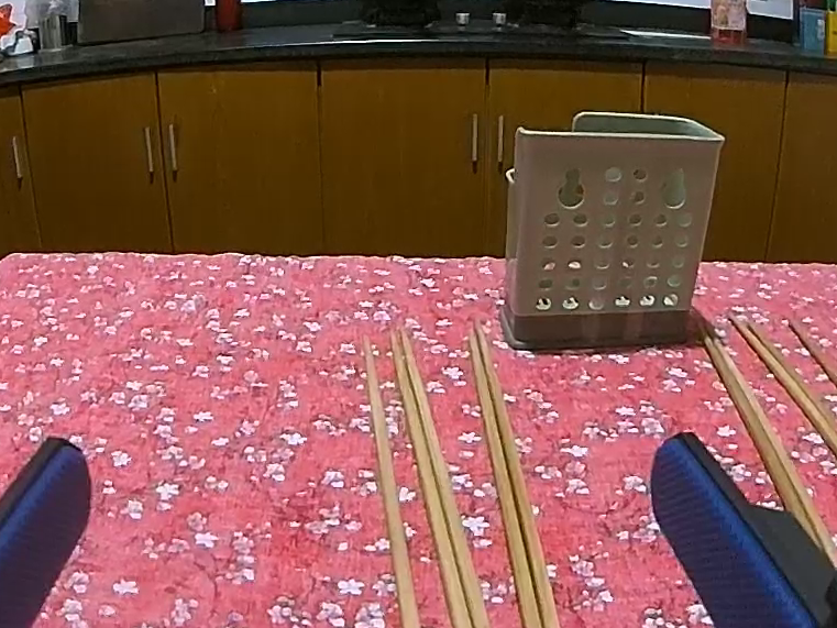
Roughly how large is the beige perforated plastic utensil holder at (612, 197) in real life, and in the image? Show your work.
Actual size ≈ 15.8 cm
Edges: (612, 347), (616, 113)
Apparent size = √((616 - 612)² + (347 - 113)²) = 234 px
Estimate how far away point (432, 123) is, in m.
1.524
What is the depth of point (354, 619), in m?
0.233
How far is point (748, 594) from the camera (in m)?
0.073
